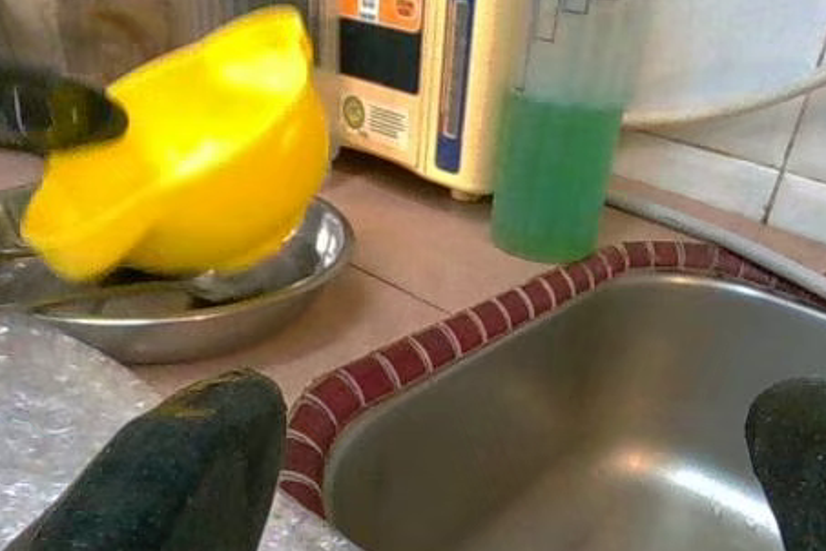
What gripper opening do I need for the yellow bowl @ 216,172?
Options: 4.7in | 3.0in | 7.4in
4.7in

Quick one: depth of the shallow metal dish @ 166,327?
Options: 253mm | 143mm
253mm

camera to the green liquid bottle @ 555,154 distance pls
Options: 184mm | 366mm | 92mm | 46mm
366mm

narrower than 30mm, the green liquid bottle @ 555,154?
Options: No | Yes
No

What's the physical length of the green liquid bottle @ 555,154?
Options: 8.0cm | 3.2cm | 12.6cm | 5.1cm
8.0cm

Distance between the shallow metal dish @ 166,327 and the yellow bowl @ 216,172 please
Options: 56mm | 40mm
56mm

